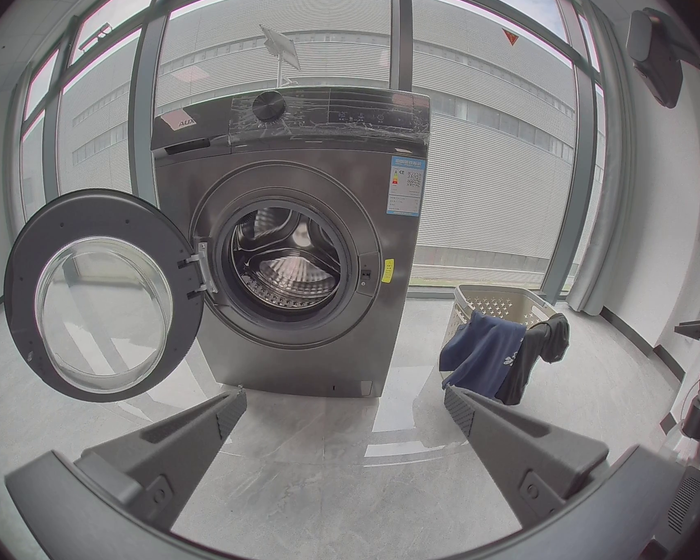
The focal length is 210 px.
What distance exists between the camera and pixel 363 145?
343 mm

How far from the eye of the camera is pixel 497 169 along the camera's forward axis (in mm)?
1074

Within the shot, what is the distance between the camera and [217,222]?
1.322ft

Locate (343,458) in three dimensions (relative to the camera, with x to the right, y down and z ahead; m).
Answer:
(-0.013, 0.495, 0.482)

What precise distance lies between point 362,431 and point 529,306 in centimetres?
78.4

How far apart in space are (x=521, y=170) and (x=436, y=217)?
0.710 metres

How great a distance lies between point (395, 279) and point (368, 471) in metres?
0.518

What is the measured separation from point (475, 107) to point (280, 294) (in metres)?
1.423

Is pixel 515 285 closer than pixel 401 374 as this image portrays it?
No

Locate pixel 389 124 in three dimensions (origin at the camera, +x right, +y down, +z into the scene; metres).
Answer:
(0.072, -0.273, 0.321)

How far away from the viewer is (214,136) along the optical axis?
0.312 m

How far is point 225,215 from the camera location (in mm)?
397

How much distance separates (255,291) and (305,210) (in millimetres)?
292

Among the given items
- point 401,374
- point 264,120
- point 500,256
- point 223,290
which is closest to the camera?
point 264,120

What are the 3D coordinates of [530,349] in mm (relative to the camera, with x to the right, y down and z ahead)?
(547, 205, 511)

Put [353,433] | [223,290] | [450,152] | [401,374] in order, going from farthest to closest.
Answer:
[450,152], [401,374], [353,433], [223,290]

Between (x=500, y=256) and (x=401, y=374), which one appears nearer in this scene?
(x=401, y=374)

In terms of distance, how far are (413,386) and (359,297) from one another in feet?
1.568

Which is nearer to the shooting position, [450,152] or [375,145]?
[375,145]

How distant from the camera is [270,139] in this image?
0.330 meters

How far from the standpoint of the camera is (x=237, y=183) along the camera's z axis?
1.205 feet

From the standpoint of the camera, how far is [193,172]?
0.347 meters

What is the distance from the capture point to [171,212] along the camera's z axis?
38.2 centimetres
